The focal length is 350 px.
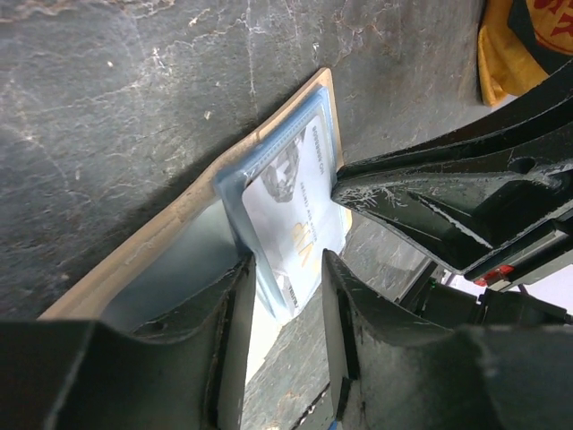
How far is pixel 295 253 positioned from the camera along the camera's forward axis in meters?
0.163

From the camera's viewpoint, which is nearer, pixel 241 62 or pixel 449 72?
pixel 241 62

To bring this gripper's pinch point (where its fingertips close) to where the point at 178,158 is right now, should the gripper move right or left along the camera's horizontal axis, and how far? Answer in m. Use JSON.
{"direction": "left", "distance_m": 0.034}

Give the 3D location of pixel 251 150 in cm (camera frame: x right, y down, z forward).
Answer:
(-1.5, -2.4, 12.8)

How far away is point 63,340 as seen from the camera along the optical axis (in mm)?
34

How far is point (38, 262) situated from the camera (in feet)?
0.284

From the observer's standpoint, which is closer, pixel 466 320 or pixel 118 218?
pixel 118 218

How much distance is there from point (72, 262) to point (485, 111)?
569 mm

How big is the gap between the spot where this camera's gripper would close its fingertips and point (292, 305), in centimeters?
3.4

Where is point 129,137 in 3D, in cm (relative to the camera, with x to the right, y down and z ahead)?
(-4.5, -2.2, 9.6)

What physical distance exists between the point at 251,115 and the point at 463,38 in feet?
0.975

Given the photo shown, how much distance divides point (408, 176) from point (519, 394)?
0.453 feet

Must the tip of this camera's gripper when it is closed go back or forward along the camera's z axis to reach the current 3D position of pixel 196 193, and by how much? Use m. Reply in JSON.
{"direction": "back", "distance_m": 0.030}

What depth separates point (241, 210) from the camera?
0.421ft

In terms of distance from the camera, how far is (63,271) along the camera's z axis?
0.092m

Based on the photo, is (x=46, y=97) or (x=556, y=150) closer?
(x=46, y=97)

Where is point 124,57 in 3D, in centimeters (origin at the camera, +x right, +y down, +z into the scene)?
(-4.3, -4.1, 9.0)

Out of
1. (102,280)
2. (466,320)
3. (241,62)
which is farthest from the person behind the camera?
(466,320)

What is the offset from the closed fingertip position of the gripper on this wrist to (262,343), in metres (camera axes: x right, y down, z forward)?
(-0.013, 0.044, 0.027)

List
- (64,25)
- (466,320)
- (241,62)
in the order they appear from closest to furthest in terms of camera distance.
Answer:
(64,25)
(241,62)
(466,320)

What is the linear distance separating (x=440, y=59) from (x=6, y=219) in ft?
1.034

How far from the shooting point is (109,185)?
0.314ft

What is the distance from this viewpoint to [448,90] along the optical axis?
1.098 ft

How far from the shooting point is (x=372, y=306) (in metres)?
0.089

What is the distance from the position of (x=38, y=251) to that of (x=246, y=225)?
66mm

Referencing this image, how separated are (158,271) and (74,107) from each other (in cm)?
5.4

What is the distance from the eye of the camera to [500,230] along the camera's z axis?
16.6 centimetres
